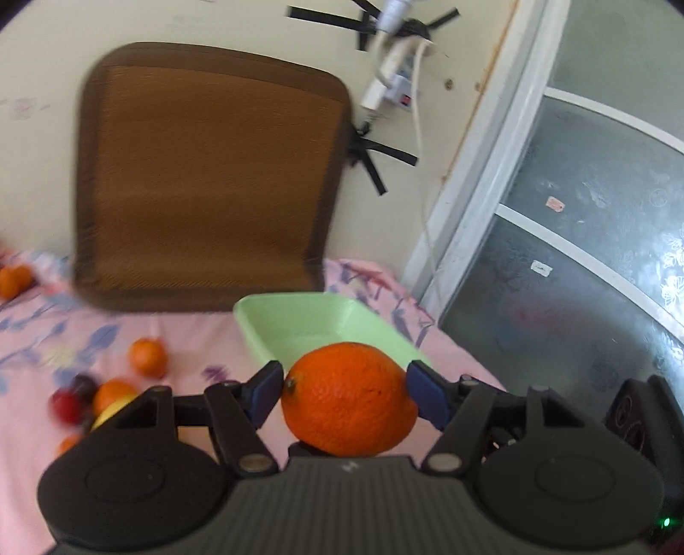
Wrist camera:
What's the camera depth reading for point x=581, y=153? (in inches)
Roughly 16.3 inches
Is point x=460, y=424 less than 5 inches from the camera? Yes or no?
Yes
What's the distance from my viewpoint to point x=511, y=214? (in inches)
Roughly 21.0 inches
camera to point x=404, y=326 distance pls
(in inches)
Roughly 19.5 inches
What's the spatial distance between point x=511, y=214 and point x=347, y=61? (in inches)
Roughly 15.5 inches
